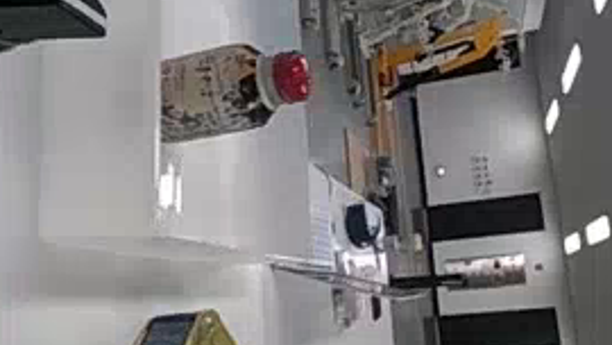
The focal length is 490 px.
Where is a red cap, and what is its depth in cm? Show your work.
Pixel: (289, 71)
Edge pixels: (291, 53), (291, 103)
Size in pixels = 103 − 53 = 50 px
Physical size ≈ 3.6 cm
Depth = focal length × physical size / size in pixels = 490 × 3.6 / 50 = 35.3 cm
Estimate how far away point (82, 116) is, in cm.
29.5
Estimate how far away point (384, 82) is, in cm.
656.9
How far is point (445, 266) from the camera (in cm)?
946.4
